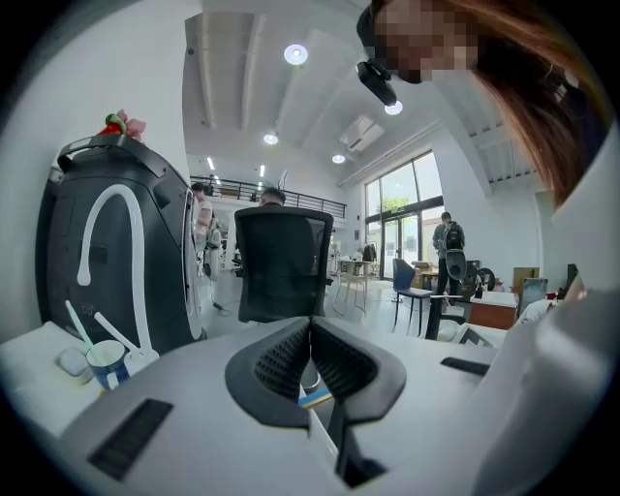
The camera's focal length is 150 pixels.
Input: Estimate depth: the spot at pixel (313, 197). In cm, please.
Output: 694.0
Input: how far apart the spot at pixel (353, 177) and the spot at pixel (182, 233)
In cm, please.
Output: 719.7
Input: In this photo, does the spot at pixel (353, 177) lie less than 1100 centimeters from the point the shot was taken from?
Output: Yes
